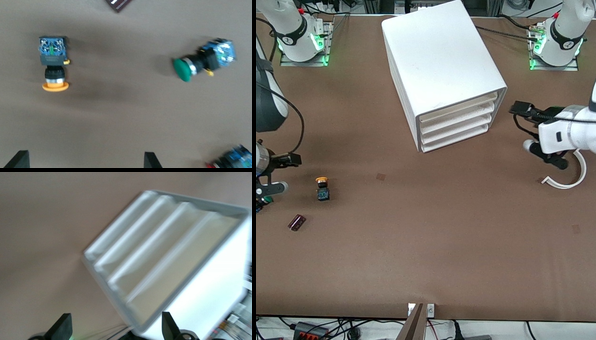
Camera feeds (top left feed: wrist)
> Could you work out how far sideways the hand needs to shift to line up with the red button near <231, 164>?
Right: 9.9 inches
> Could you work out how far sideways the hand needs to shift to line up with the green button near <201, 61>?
Right: 6.2 inches
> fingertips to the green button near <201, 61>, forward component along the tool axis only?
About 4.9 inches
